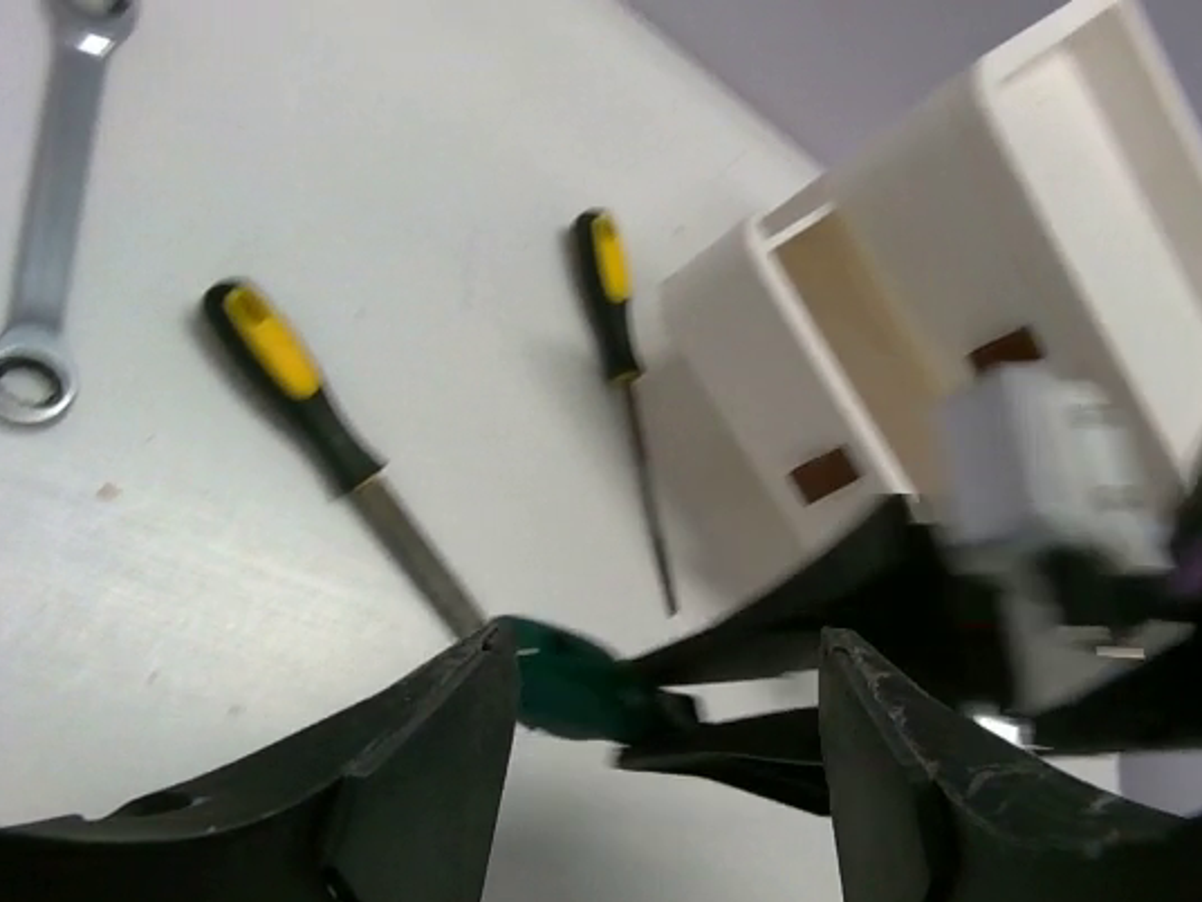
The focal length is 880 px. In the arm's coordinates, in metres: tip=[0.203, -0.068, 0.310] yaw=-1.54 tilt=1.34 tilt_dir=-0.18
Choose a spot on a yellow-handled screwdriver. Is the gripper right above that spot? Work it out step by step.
Yellow-handled screwdriver: at (252, 330)
Spot straight below the gripper: (208, 784)
Gap right in the picture ≈ -0.026 m, ignoring height (the point only appears right of the landing spot because of the viewpoint)
Gap up in the picture ≈ 0.192 m
Picture right, in the arm's axes = (cos(yaw), sin(yaw)) = (cos(-1.54), sin(-1.54)) = (0.031, -1.000)
Picture up, in the arm's axes = (-sin(yaw), cos(yaw)) = (1.000, 0.031)
Move = gap right · picture right + gap up · picture up = -0.026 · (0.031, -1.000) + 0.192 · (1.000, 0.031) = (0.191, 0.032) m
New position = tip + move = (0.203, -0.068) + (0.191, 0.032) = (0.394, -0.036) m
Length of the move = √(0.191² + 0.032²) = 0.194 m
Lined up (within 0.02 m)? 0.194 ≥ 0.02, so no
